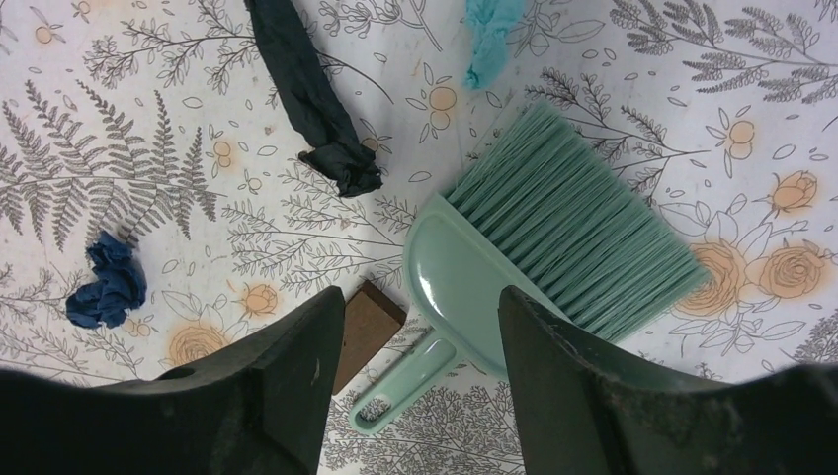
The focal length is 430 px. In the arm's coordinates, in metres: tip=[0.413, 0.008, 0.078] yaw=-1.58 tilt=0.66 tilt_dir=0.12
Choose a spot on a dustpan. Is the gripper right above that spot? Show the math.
Dustpan: at (458, 269)
Going straight down, the gripper lands at: (436, 249)
Offset right in the image ≈ 0.011 m
Offset up in the image ≈ -0.011 m
Image right, in the arm's axes = (cos(yaw), sin(yaw)) = (cos(-1.58), sin(-1.58)) = (-0.009, -1.000)
Image up, in the arm's axes = (-sin(yaw), cos(yaw)) = (1.000, -0.009)
Move = offset right * image right + offset up * image up = 0.011 * (-0.009, -1.000) + (-0.011) * (1.000, -0.009) = (-0.011, -0.011) m
Goal = tip + move = (0.413, 0.008) + (-0.011, -0.011) = (0.402, -0.003) m
Distance to move = sqrt((-0.011)^2 + (-0.011)^2) = 0.016 m
Lined up (within 0.02 m)? 0.016 < 0.02, so yes
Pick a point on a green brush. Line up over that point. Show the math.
Green brush: at (540, 227)
Going straight down, the gripper lands at: (436, 249)
Offset right in the image ≈ 0.051 m
Offset up in the image ≈ 0.012 m
Image right, in the arm's axes = (cos(yaw), sin(yaw)) = (cos(-1.58), sin(-1.58)) = (-0.009, -1.000)
Image up, in the arm's axes = (-sin(yaw), cos(yaw)) = (1.000, -0.009)
Move = offset right * image right + offset up * image up = 0.051 * (-0.009, -1.000) + 0.012 * (1.000, -0.009) = (0.012, -0.051) m
Goal = tip + move = (0.413, 0.008) + (0.012, -0.051) = (0.425, -0.043) m
Distance to move = sqrt(0.012^2 + (-0.051)^2) = 0.052 m
Lined up before moving (within 0.02 m)? 0.052 >= 0.02, so no
